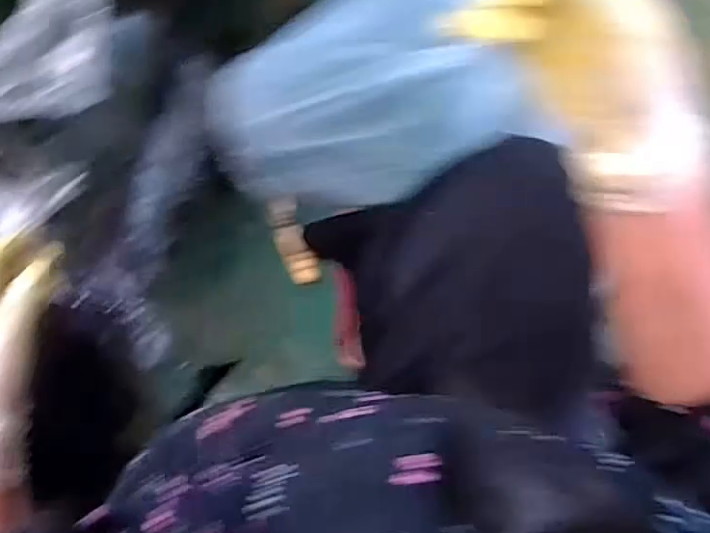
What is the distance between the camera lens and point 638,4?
0.21m

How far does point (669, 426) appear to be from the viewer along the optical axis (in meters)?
0.28

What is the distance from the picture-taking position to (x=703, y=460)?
23.8 cm

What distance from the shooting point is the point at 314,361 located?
822 millimetres

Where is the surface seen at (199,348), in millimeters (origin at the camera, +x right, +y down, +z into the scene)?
(-227, 121, 839)

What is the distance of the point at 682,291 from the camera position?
0.26 m

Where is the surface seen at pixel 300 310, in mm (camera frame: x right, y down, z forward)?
(-77, 62, 837)

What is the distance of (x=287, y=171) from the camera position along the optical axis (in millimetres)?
493

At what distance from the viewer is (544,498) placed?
175mm

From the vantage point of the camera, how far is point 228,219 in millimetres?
836

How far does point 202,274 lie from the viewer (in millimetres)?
836
